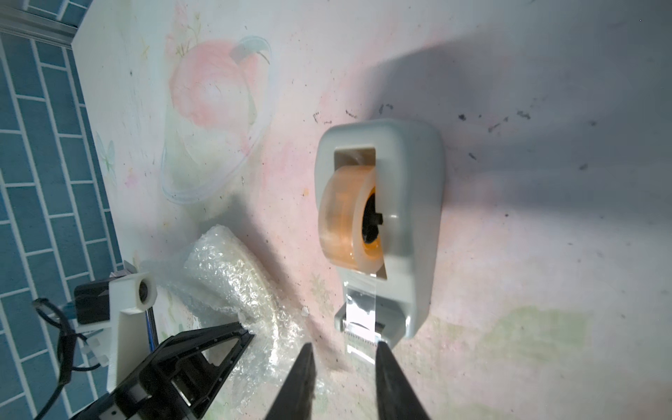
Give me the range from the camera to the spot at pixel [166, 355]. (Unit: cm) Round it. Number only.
20
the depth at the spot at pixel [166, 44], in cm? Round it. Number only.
28
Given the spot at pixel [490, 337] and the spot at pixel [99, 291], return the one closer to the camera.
spot at pixel [490, 337]
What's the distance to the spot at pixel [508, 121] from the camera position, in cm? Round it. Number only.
12
